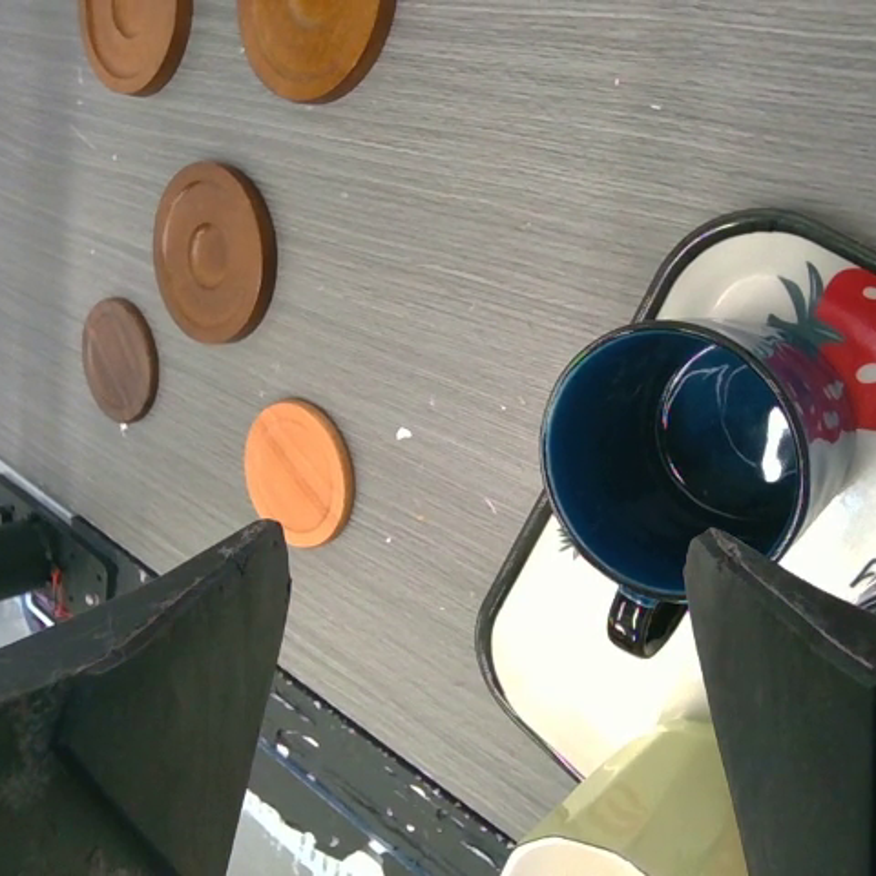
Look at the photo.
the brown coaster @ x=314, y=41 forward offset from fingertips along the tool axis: 13.4 inches.
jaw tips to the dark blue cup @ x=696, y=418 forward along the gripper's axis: 5.1 inches.
